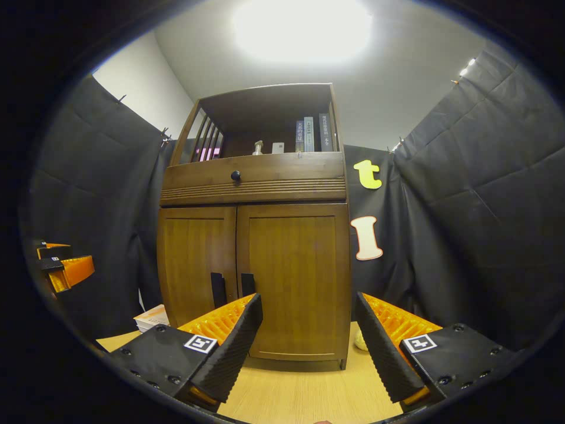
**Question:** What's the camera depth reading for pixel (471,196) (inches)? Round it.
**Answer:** 20 inches.

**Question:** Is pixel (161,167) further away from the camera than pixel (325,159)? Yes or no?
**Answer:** Yes.

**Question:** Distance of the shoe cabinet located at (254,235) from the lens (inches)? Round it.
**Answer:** 18 inches.

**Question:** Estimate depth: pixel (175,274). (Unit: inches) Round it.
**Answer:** 18 inches.

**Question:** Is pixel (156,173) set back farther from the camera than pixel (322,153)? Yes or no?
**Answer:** Yes.

